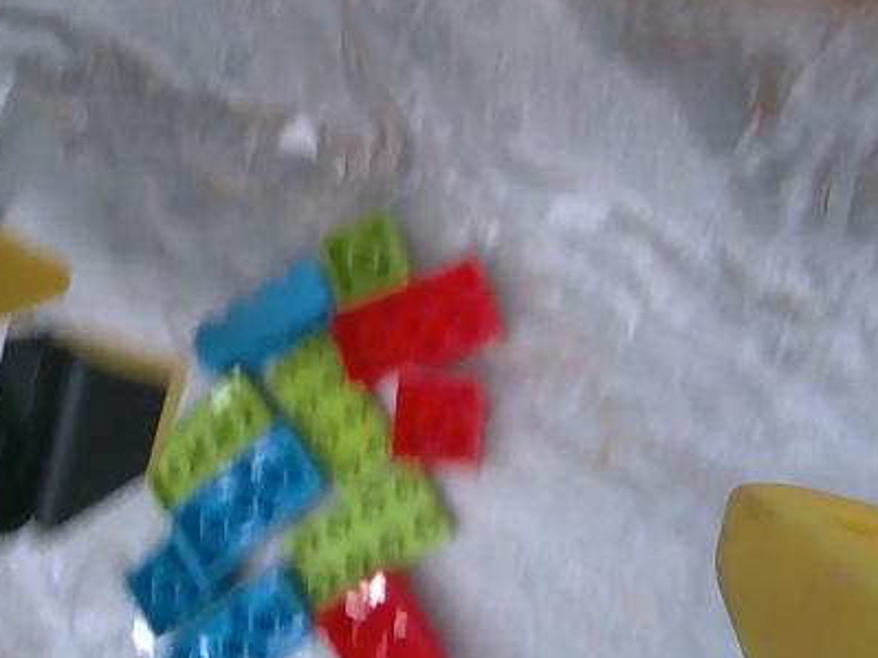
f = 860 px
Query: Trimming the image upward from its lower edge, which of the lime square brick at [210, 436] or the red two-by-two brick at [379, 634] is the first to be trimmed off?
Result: the red two-by-two brick
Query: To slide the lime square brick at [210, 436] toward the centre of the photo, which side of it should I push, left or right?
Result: left
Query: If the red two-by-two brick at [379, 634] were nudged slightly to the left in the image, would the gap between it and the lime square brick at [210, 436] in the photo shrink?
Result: yes
